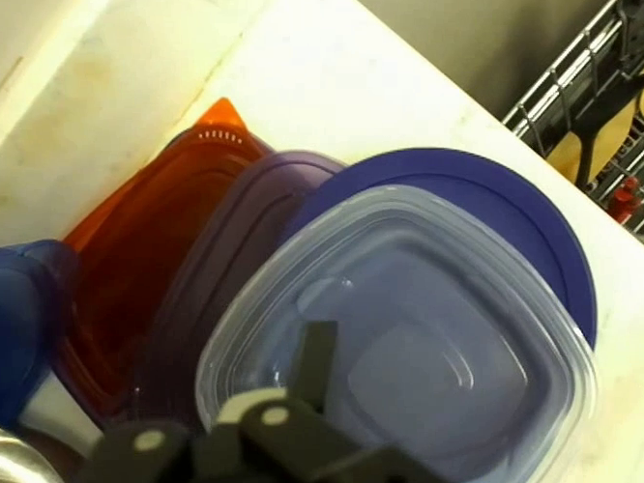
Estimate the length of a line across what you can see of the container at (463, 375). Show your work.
Physical size ≈ 20.0 cm
Opposite edges: (245, 287), (594, 386)
Apparent size = √((594 - 245)² + (386 - 287)²) = 363 px
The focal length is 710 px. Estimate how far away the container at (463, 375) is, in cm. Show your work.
Depth = focal length · physical size / apparent size = 710 · 20.0 / 363 = 39.1 cm
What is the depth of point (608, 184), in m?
0.820
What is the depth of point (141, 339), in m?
0.469
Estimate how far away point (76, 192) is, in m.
0.454
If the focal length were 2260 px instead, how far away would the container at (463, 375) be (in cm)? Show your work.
Depth = focal length · physical size / apparent size = 2260 · 20.0 / 363 = 124.5 cm
